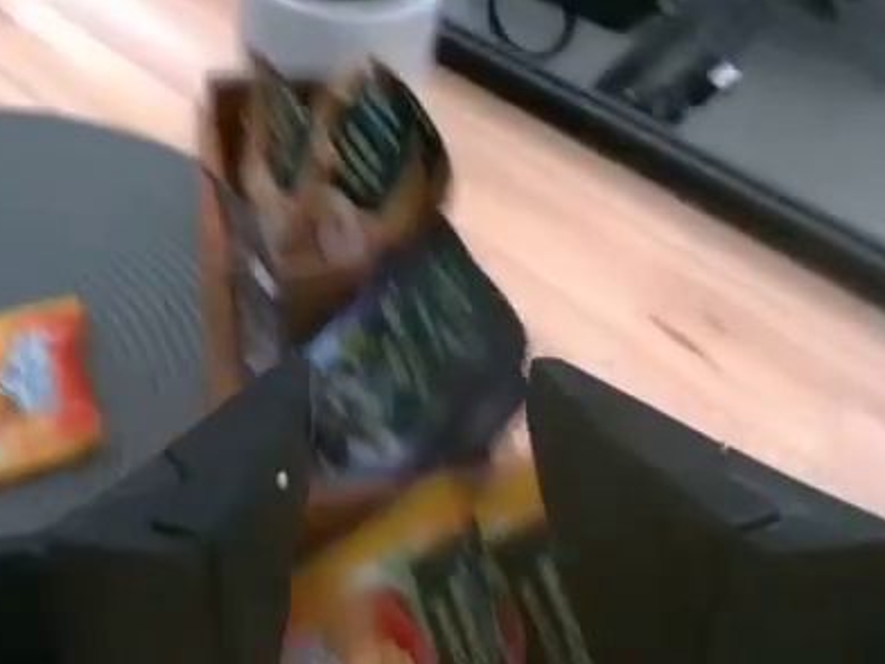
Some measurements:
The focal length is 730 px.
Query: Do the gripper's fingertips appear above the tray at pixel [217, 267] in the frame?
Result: No.
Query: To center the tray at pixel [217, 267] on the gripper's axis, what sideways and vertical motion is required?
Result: Shift 5.4 cm to the left and 2.4 cm down.
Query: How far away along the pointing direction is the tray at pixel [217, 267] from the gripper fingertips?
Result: It's 11.4 cm.
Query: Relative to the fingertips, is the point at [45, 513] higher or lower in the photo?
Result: In the photo, the point at [45, 513] appears lower than the fingertips.
